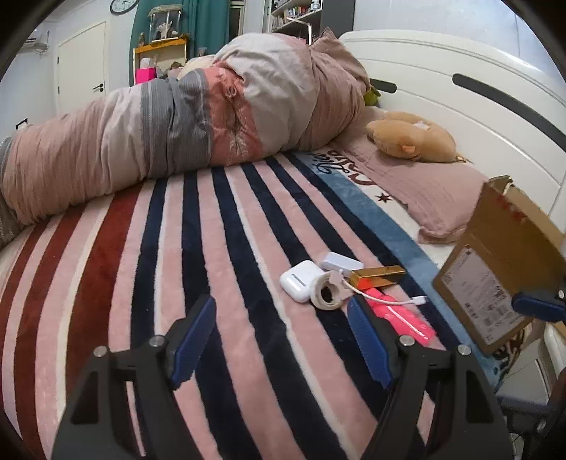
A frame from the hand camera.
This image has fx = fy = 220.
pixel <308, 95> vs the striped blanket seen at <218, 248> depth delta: 11.4 cm.
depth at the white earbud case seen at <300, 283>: 23.9 cm.
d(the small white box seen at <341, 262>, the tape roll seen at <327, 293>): 4.7 cm.
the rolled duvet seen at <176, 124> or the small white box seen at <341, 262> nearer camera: The small white box.
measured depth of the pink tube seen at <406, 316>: 19.7 cm.
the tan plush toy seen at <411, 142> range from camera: 39.6 cm.
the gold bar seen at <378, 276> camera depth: 25.0 cm.
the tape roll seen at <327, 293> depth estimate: 24.8 cm.
